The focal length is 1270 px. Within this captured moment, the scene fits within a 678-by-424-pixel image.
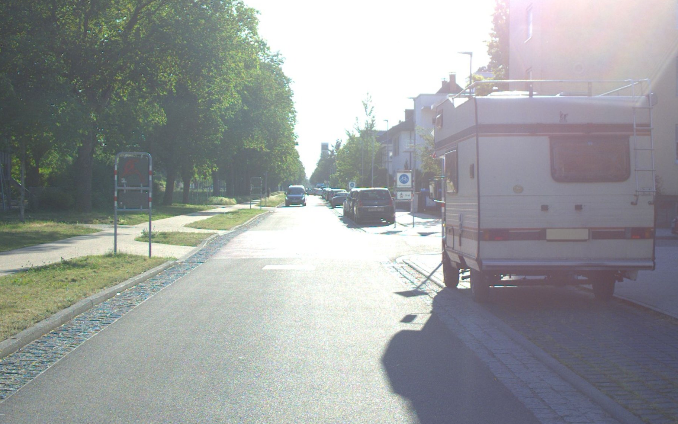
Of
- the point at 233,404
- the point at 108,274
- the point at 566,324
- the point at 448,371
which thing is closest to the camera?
the point at 233,404

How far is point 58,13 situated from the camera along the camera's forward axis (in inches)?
1774

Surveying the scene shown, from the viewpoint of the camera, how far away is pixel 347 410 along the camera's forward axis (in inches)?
348

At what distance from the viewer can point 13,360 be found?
11478 mm

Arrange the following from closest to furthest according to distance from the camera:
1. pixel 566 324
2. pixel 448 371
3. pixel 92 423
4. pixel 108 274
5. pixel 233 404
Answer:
pixel 92 423, pixel 233 404, pixel 448 371, pixel 566 324, pixel 108 274

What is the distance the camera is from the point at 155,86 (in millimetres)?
53822

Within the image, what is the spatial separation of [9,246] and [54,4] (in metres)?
17.7

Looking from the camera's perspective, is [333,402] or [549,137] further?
[549,137]

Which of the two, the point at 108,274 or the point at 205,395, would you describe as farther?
the point at 108,274

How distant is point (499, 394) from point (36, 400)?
3.48m

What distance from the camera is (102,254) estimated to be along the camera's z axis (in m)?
27.0

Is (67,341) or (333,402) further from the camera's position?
(67,341)

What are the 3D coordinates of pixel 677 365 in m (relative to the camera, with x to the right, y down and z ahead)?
(2.94, 1.32, 11.06)

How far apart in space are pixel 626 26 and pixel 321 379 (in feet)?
146

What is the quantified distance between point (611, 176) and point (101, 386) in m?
7.48

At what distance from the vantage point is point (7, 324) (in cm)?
1334

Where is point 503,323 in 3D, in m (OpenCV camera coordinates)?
(1.89, 1.27, 14.62)

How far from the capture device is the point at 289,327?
13.7m

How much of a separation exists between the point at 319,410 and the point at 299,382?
1.22 m

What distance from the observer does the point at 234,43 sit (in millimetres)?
48845

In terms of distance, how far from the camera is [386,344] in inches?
492

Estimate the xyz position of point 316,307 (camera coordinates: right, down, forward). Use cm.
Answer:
(-28, 120, 1604)

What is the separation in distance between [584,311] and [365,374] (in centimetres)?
580
